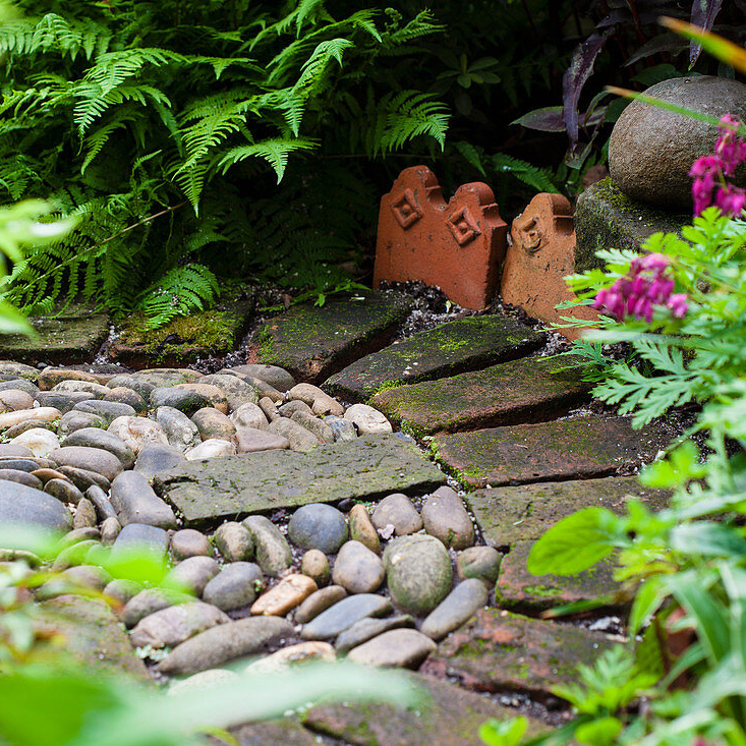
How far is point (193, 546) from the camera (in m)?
2.229
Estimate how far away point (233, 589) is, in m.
2.191
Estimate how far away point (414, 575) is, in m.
2.191
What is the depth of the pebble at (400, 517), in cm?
225.9
